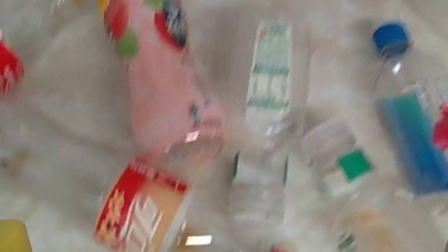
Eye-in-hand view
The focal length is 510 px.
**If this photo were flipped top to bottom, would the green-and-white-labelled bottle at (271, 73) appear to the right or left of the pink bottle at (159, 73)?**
Right

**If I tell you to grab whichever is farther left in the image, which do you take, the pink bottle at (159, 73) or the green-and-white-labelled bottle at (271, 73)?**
The pink bottle

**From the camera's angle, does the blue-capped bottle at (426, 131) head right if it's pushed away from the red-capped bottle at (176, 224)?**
Yes

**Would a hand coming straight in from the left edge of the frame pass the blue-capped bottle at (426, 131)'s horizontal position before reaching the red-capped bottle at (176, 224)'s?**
No

